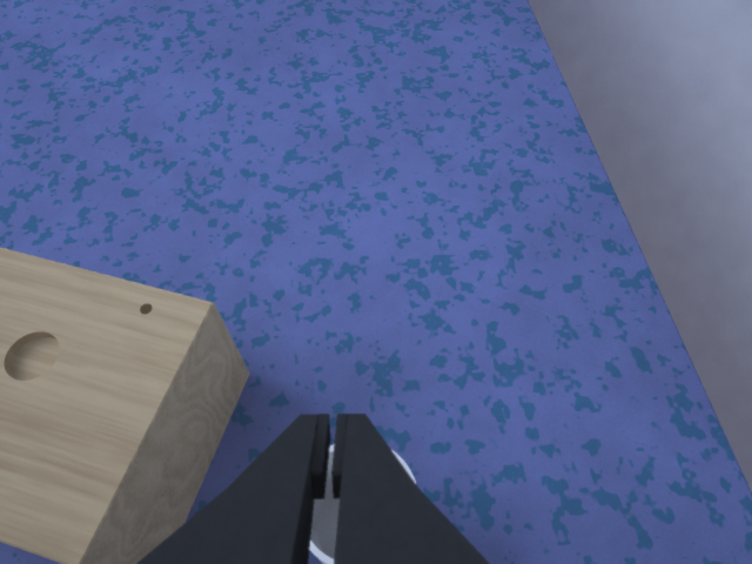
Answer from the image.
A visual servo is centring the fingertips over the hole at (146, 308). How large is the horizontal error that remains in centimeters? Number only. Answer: 9.0
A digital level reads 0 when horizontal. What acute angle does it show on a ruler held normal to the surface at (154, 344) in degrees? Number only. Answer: 90
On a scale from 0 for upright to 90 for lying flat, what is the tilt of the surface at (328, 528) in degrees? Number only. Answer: 90
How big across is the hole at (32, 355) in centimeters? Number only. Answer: 1.7
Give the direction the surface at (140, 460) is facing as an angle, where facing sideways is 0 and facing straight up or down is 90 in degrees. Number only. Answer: 1
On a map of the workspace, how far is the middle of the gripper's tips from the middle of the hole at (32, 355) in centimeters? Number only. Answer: 11.0
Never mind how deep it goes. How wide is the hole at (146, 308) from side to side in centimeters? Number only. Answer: 0.4
